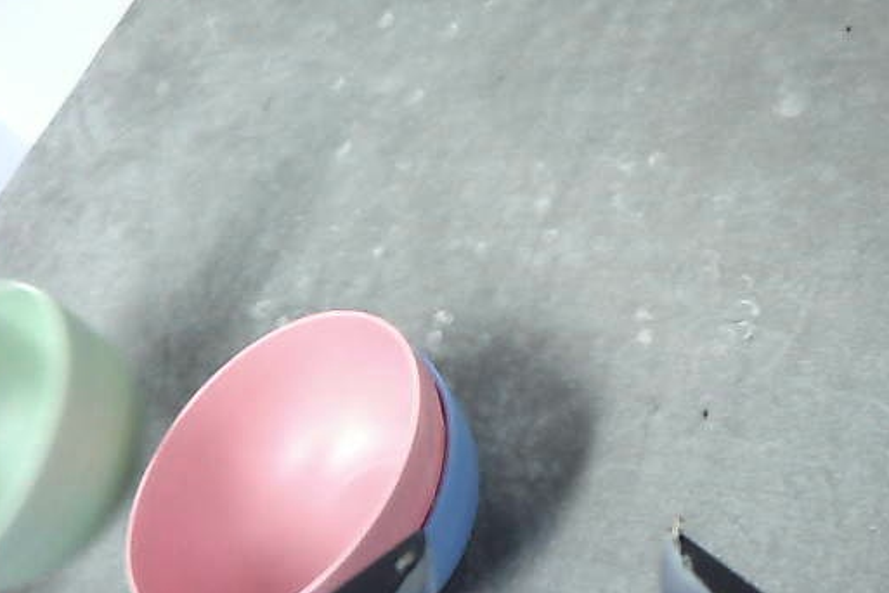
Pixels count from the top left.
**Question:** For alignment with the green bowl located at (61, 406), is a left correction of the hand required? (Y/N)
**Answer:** Y

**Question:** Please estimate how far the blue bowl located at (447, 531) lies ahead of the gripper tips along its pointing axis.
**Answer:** 155 millimetres

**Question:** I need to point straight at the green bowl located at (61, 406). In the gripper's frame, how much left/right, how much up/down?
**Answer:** 200 millimetres to the left and 47 millimetres down

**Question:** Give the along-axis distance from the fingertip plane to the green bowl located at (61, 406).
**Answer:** 186 millimetres

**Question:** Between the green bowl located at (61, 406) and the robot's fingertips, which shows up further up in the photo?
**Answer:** the green bowl located at (61, 406)

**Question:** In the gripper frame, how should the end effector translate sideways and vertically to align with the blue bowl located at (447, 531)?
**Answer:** 39 millimetres to the left and 88 millimetres down

